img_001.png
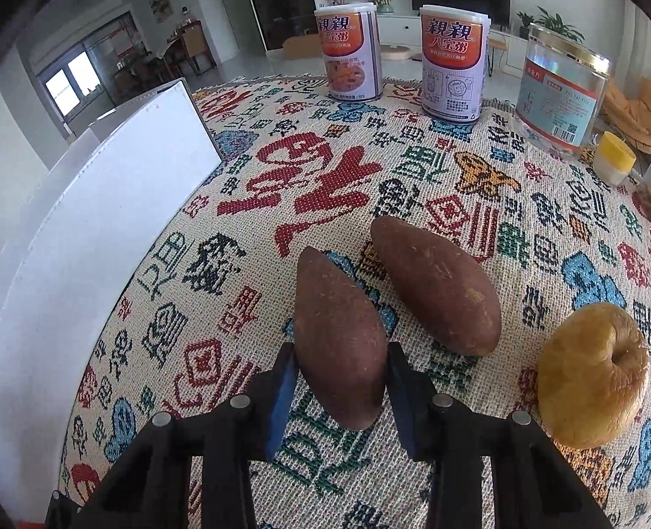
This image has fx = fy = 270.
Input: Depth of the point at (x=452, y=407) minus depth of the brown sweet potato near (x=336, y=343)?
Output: -2.7 cm, approximately.
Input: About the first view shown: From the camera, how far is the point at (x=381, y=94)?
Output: About 26.7 cm from the camera.
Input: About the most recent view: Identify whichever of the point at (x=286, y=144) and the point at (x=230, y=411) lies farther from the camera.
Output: The point at (x=286, y=144) is deeper.
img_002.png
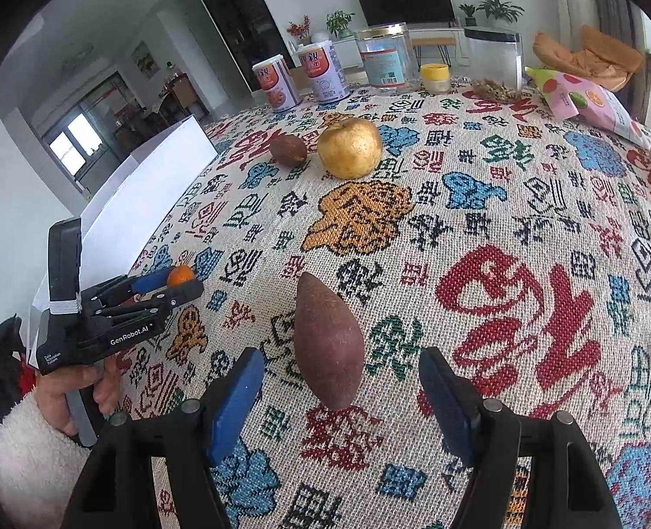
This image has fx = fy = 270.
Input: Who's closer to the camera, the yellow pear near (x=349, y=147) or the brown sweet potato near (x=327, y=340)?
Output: The brown sweet potato is closest.
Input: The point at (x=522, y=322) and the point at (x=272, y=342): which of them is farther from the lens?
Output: It would be the point at (x=272, y=342).
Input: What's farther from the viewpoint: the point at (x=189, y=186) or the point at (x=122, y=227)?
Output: The point at (x=189, y=186) is deeper.
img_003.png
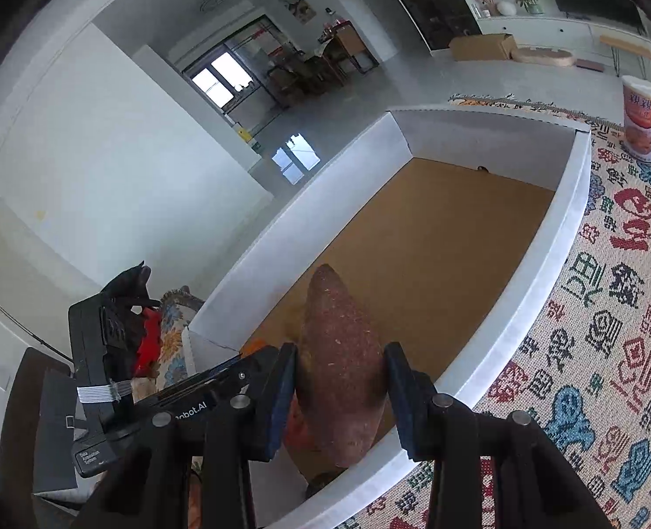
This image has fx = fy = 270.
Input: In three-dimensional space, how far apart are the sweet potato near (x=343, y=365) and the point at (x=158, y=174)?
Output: approx 192.6 cm
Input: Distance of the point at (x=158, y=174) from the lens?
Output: About 150.4 cm.
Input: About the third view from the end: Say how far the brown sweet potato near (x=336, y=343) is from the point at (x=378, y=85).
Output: ~28.7 cm
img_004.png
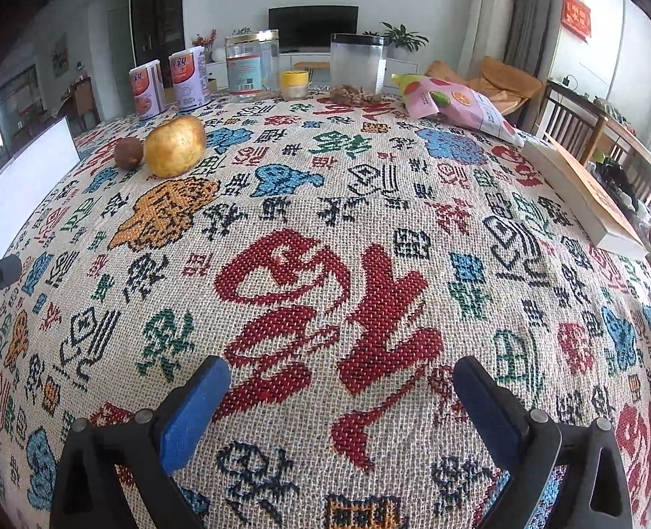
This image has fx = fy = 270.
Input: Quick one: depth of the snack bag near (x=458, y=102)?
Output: Close to 29.2 cm.
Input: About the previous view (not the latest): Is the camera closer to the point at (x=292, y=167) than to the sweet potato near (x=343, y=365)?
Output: no
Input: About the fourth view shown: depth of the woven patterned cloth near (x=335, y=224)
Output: I'd say 16.6 cm.
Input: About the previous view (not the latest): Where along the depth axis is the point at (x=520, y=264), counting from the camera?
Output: Depth: 13.7 cm.
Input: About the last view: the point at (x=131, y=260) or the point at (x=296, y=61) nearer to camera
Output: Should be the point at (x=131, y=260).
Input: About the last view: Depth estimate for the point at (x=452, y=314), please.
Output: 12.8 cm or so.
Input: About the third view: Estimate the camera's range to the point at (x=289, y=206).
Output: Roughly 35.6 cm.
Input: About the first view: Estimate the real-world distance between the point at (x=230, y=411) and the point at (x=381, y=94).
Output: They're about 32.9 cm apart.
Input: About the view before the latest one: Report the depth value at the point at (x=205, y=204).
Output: Estimated at 178.1 cm.
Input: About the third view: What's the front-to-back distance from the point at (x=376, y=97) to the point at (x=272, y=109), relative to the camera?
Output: Close to 240.5 cm.
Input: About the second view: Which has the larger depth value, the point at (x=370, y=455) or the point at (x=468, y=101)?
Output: The point at (x=468, y=101) is farther.
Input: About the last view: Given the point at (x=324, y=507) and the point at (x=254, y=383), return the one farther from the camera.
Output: The point at (x=254, y=383) is the more distant one.
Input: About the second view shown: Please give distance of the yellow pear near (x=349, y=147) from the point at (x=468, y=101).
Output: It comes to 24.0 cm.
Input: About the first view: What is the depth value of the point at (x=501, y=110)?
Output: I'd say 22.7 cm.
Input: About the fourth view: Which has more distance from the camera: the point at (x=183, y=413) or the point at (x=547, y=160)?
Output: The point at (x=547, y=160) is more distant.
